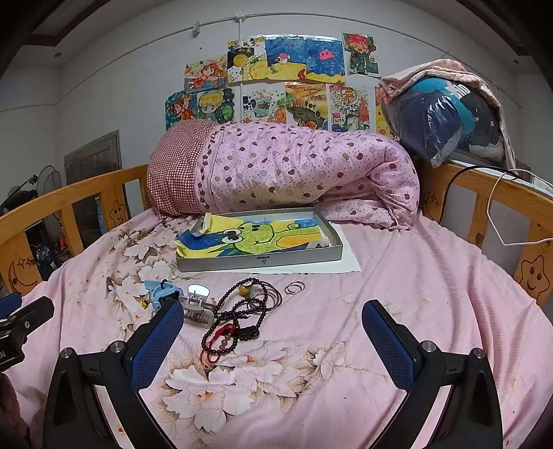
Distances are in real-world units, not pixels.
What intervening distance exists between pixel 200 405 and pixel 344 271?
0.33 m

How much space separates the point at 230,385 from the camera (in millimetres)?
193

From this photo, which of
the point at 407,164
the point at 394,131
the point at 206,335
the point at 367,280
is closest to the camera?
the point at 206,335

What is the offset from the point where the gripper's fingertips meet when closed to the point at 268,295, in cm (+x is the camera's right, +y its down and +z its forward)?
(-0.9, 5.5, 21.6)

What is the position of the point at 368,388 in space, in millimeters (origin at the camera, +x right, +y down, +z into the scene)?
(103, 160, 172)

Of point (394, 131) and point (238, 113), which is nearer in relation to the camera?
point (394, 131)

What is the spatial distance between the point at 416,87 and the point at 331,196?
0.49m

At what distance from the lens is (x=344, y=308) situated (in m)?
0.30

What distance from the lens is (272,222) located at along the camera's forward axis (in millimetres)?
628

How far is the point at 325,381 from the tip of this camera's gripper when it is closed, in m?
0.14

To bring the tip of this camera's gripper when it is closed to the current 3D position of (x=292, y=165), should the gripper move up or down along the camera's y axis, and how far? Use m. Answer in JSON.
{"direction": "up", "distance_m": 0.246}

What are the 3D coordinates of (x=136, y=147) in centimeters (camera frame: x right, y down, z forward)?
(-102.2, -69.2, 123.6)

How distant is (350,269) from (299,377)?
24.8 cm

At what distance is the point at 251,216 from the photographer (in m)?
0.64

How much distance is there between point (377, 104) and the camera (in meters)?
1.06

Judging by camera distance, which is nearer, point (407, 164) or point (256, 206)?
point (407, 164)

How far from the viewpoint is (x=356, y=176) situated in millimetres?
546

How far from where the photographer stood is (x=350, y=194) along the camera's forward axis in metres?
0.62

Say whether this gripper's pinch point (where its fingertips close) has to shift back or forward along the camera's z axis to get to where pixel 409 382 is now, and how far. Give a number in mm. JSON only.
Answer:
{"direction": "back", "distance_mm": 76}

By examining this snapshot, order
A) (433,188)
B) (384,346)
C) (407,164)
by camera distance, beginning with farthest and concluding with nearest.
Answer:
(433,188), (407,164), (384,346)

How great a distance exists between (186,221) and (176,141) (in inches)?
12.61

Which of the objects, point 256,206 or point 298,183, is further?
point 256,206

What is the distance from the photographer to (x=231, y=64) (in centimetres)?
99.2

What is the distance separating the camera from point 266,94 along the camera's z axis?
3.568 feet

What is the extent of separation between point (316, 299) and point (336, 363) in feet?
0.42

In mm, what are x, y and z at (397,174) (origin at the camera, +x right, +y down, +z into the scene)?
(343, -182, 494)

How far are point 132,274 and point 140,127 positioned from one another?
4.480 ft
